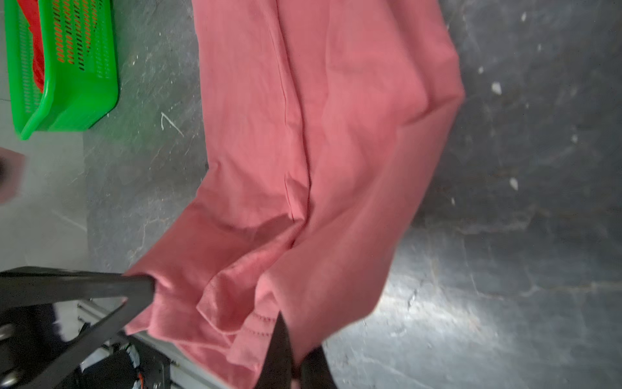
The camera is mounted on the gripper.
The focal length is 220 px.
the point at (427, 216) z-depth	15.7 cm.
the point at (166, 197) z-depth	32.9 cm.
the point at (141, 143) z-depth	36.3 cm.
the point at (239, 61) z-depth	23.1 cm.
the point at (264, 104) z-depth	22.0 cm.
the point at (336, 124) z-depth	17.4 cm.
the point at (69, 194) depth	52.8 cm.
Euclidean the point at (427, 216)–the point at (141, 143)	42.0 cm.
